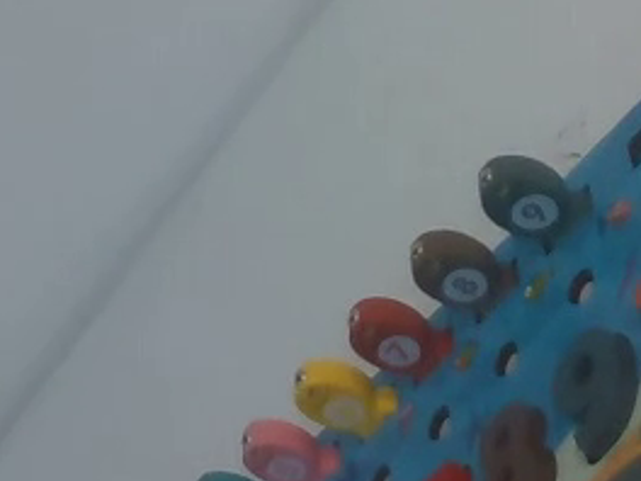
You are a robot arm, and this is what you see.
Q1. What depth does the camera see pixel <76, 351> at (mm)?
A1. 998 mm.

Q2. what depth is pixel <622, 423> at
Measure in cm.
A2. 42.5 cm.

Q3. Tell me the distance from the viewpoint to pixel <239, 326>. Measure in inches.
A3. 30.6 in.

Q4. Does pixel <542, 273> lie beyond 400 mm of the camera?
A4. Yes.

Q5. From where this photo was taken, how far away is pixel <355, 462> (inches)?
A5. 22.6 in.

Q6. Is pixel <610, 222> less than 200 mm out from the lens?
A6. No.

